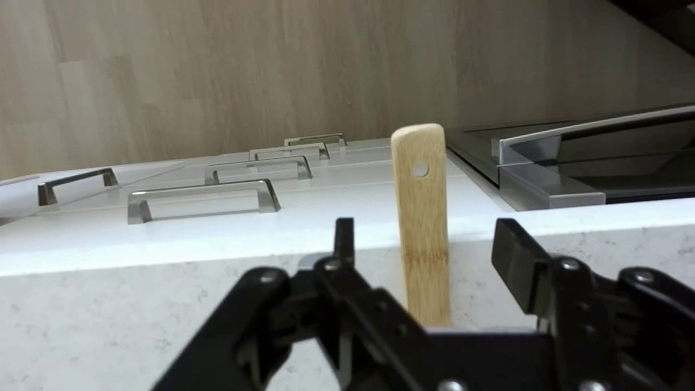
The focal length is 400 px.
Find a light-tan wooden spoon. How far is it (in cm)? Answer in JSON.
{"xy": [424, 217], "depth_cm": 19.7}
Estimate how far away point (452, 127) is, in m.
1.125
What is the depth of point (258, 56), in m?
1.137
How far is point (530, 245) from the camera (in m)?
0.138
